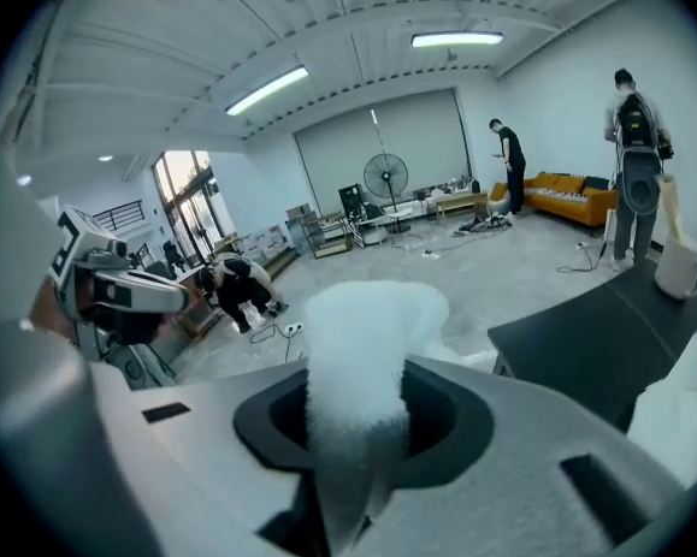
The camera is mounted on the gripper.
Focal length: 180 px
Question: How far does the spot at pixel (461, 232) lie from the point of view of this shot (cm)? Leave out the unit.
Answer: 224.2

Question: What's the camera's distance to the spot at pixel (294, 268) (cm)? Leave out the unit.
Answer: 328.9

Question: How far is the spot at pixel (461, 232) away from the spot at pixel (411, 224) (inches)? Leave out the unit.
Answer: 52.9

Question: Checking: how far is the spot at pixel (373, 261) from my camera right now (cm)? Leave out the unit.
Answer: 243.2

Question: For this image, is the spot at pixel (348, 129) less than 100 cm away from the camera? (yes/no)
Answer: no

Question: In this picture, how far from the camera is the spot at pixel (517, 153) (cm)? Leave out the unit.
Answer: 161.1

